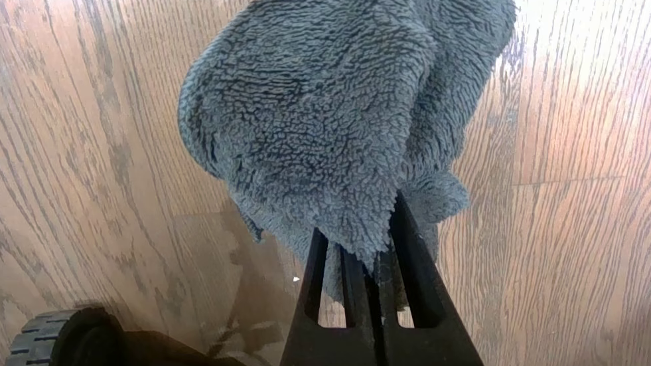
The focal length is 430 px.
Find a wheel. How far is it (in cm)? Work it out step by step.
Position in the image: (67, 356)
Endpoints: (8, 355), (121, 349)
Size in pixels = sqrt((121 - 8)^2 + (355 - 349)^2) = 113 px
Real size ≈ 12.6 cm
Depth = focal length * real size / size in pixels = 430 * 12.6 / 113 = 47.9 cm
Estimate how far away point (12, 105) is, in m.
0.438
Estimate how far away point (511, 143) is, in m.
0.447
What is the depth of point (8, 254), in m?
0.506
